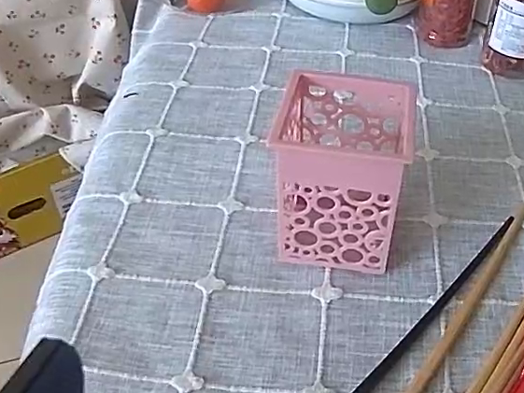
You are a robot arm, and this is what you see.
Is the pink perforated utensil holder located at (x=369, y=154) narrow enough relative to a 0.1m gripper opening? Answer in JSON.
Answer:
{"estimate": true}
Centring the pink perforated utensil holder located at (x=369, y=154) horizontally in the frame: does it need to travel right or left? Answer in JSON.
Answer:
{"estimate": "left"}
